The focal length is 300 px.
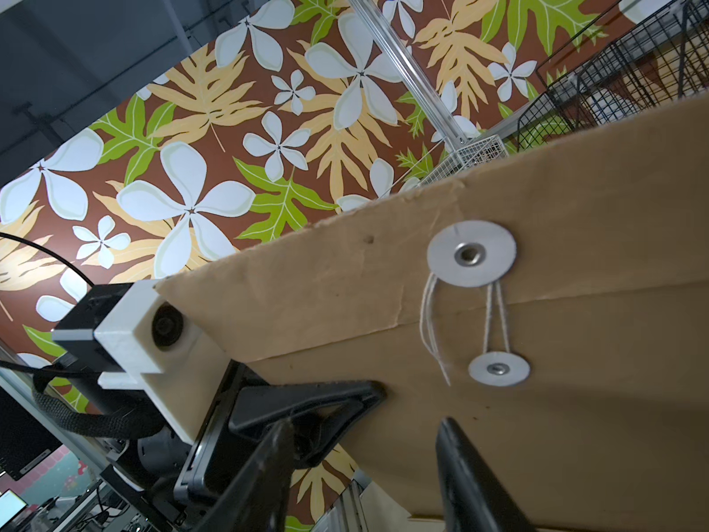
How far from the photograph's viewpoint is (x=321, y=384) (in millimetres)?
157

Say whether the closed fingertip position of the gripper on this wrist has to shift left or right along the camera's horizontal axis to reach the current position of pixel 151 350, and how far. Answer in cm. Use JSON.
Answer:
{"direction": "left", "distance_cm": 8.9}

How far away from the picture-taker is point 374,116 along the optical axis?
2.420ft

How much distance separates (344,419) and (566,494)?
0.491ft

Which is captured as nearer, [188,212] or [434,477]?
[434,477]

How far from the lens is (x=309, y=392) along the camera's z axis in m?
0.156

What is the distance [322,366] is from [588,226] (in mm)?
118

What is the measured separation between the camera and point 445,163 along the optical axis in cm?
75.3

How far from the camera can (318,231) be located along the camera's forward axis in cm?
9.3

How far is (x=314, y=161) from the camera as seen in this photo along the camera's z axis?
27.76 inches

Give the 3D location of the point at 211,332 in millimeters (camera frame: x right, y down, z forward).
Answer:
(-64, 28, 136)

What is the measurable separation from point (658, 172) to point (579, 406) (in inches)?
4.15

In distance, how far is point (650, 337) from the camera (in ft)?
0.316

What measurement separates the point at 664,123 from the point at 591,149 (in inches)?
0.49

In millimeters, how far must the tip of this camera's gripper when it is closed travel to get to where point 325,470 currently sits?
750

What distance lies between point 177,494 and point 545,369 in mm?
184

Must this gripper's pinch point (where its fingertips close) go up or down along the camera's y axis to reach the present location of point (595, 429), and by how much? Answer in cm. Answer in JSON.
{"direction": "down", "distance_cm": 2.1}

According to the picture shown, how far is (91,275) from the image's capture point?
61.0 cm

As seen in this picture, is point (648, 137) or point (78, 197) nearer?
point (648, 137)

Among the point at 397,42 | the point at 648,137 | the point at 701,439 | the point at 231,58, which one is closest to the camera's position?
the point at 648,137

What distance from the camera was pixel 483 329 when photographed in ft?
0.358

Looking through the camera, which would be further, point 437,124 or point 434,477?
point 437,124

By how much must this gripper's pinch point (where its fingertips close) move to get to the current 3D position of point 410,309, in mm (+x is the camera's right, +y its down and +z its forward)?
(17, -36, 13)

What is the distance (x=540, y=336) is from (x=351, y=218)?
3.15 inches

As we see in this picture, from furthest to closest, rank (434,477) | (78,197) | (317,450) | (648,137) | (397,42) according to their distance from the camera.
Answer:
(397,42) > (78,197) > (434,477) > (317,450) > (648,137)

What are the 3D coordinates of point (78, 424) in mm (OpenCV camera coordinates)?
(-166, 89, 184)

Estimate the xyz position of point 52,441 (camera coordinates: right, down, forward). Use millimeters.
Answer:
(-686, 373, 698)
